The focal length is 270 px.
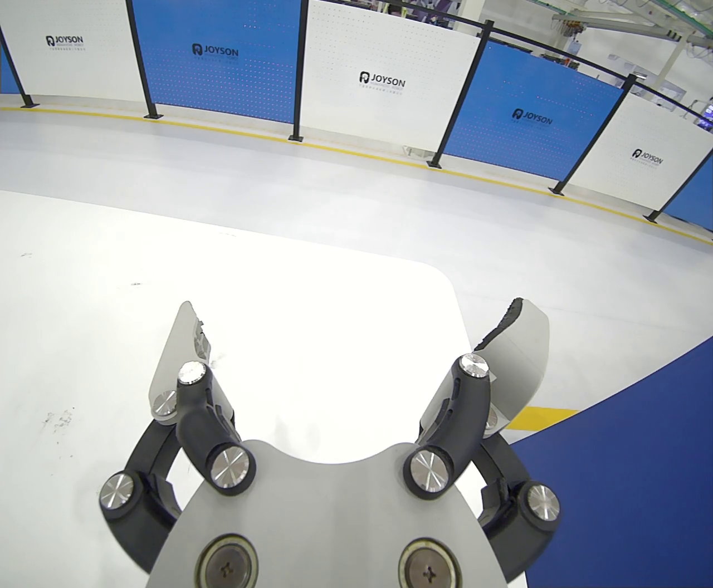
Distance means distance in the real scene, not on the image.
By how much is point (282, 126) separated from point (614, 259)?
3150 mm

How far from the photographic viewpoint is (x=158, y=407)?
0.264 feet

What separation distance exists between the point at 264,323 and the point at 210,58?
274.0 centimetres

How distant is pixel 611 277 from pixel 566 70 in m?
1.780

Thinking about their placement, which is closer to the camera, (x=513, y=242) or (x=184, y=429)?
(x=184, y=429)

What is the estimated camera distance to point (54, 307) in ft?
0.962

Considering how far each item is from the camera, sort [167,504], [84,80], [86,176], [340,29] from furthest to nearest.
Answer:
[84,80]
[340,29]
[86,176]
[167,504]

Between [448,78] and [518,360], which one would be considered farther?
[448,78]

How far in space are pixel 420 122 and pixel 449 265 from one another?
151.4 centimetres

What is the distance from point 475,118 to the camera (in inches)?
91.45

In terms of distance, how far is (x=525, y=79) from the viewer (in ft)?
6.911

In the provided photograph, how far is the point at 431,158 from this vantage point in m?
2.585

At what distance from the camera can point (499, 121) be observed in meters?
2.332

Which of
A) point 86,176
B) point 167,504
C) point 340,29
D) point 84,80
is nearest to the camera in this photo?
point 167,504

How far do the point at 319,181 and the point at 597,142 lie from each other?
9.482 ft

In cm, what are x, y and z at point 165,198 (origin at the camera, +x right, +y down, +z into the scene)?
(-109.2, -51.9, 161.2)

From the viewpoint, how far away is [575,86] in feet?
6.955

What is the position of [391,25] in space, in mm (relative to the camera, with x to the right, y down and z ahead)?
(361, -1949, 1895)

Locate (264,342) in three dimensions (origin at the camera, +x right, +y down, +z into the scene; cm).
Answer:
(-9.2, 6.7, 30.5)

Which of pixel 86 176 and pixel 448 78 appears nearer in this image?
pixel 86 176

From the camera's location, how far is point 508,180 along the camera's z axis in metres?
2.765

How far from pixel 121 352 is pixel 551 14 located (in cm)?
596.4

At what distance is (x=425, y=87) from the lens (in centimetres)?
216.9
